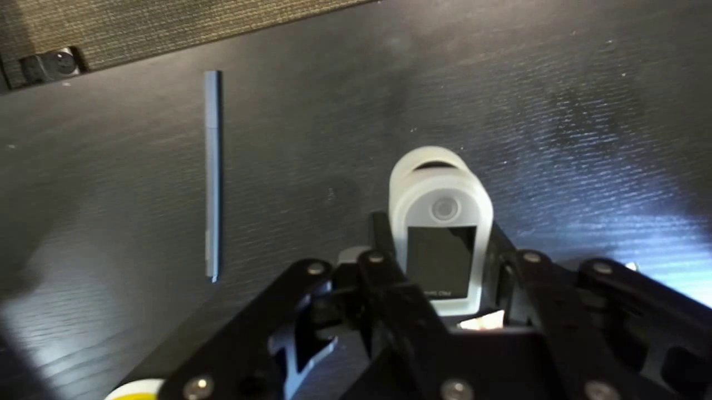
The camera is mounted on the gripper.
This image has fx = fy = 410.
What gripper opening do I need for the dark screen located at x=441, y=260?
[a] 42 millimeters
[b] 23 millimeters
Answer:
[b] 23 millimeters
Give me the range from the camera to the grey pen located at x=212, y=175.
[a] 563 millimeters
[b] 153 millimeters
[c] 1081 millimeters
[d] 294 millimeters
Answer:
[d] 294 millimeters
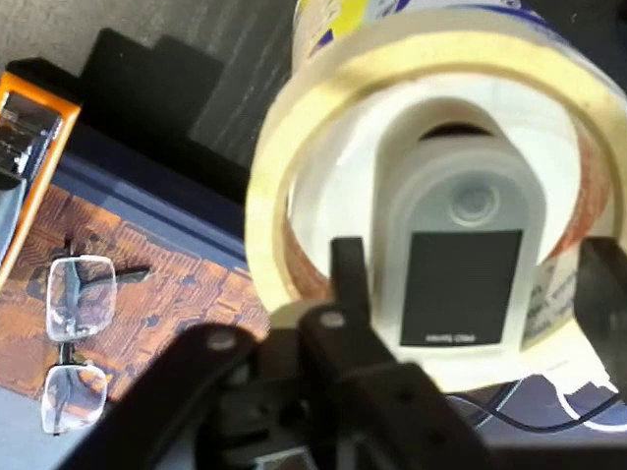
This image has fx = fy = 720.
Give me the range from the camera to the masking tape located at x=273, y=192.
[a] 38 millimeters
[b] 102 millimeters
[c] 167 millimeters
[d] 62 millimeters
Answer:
[c] 167 millimeters
